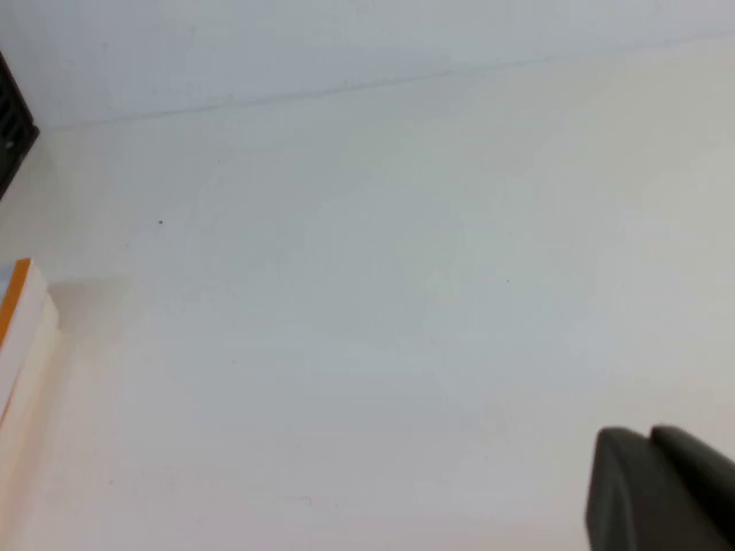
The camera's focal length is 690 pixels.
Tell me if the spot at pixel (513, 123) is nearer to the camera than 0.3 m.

no

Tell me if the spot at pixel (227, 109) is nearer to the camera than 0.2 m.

no

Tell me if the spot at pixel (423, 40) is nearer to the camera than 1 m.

yes

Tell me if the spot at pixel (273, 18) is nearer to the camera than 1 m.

yes

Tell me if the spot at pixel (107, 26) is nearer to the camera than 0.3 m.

no

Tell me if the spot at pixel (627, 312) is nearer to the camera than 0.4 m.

yes

